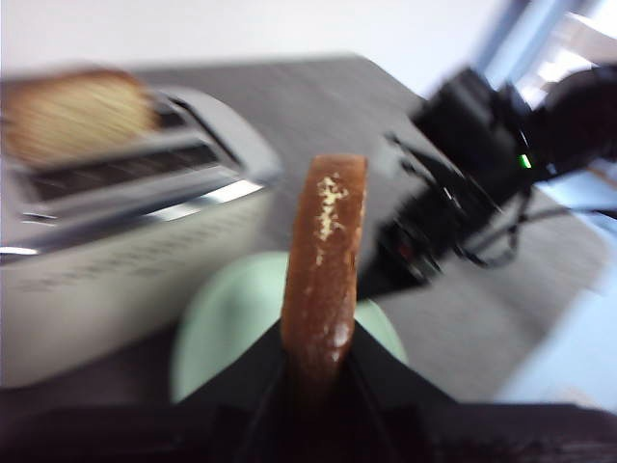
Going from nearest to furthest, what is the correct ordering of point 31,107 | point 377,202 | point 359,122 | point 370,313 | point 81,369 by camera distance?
point 31,107 < point 81,369 < point 370,313 < point 377,202 < point 359,122

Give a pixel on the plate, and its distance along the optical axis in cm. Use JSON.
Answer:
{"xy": [222, 328], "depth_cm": 39.5}

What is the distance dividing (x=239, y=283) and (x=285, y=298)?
1.081ft

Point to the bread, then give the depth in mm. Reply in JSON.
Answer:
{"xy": [322, 251], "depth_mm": 99}

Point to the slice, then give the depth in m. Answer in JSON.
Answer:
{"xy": [72, 116], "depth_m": 0.331}

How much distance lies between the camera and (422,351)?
1.718 feet

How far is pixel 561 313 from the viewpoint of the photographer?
65.9 cm

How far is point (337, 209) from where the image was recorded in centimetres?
10.3

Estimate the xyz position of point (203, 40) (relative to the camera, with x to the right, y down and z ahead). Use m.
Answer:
(-0.217, -0.371, 0.853)

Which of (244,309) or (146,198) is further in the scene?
(244,309)

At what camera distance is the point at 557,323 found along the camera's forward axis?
63.8 cm

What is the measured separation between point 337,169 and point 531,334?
594 mm

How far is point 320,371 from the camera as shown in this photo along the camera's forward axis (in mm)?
95

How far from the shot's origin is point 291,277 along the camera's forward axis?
9.9 centimetres

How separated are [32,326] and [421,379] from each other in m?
0.308

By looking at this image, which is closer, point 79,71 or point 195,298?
point 79,71

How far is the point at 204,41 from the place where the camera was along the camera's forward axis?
2.809 feet

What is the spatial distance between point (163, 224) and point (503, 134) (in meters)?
0.264

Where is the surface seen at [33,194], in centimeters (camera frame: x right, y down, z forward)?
(-18.7, -2.5, 29.2)

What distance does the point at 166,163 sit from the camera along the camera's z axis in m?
0.357
